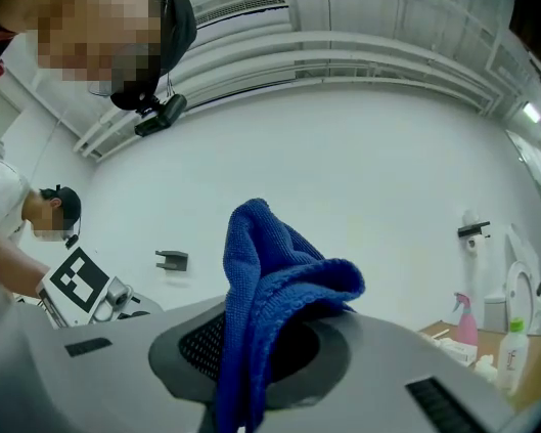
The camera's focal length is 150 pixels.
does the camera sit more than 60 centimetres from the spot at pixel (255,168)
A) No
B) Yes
B
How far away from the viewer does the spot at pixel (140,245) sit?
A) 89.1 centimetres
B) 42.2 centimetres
A
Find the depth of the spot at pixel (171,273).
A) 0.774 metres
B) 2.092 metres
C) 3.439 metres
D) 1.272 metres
A
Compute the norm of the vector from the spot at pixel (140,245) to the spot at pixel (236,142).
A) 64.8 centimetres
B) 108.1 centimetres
B
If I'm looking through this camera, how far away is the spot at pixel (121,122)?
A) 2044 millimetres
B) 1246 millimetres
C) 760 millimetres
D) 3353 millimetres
B
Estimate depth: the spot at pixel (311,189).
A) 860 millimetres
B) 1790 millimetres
A
